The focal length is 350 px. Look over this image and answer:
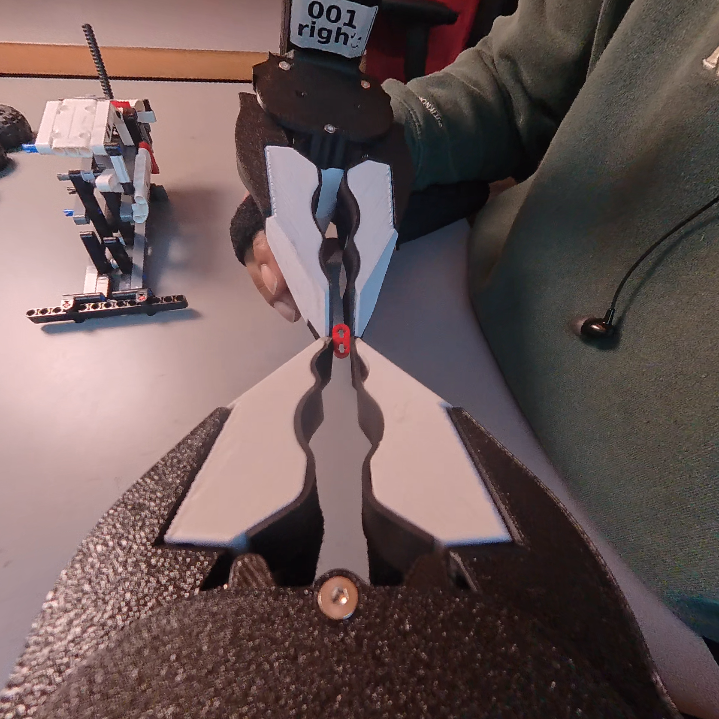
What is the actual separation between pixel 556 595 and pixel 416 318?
23.4 cm

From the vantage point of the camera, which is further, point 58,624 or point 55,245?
point 55,245

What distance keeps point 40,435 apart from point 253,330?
14.1 centimetres

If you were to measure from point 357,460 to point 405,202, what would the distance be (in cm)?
14.5

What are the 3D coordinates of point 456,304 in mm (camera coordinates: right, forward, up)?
(80, 292, 44)

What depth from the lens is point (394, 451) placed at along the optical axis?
0.271 ft

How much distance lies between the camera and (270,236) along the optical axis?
0.164m

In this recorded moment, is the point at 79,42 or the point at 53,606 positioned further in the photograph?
the point at 79,42

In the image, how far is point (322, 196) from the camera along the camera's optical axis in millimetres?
208

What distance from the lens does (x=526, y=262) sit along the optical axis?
24.5 centimetres

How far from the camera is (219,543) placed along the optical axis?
6.1 centimetres

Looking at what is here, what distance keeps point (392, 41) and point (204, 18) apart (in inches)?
16.78

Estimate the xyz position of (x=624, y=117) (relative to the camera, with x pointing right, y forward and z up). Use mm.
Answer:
(143, 201, 130)

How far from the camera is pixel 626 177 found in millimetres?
193

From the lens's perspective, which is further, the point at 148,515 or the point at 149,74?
the point at 149,74

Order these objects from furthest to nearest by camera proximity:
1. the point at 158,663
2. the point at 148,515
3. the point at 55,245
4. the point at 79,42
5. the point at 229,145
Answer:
the point at 79,42 > the point at 229,145 > the point at 55,245 > the point at 148,515 > the point at 158,663

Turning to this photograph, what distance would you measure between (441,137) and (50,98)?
50.2 cm

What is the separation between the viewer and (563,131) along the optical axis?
9.16 inches

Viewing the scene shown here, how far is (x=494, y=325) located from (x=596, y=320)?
2.97 inches

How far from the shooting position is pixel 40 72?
478 millimetres

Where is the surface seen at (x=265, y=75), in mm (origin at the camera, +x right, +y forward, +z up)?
(-48, 185, 144)

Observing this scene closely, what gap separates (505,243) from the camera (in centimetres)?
26.6

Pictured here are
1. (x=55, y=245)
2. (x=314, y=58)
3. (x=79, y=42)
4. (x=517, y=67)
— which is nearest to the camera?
(x=314, y=58)
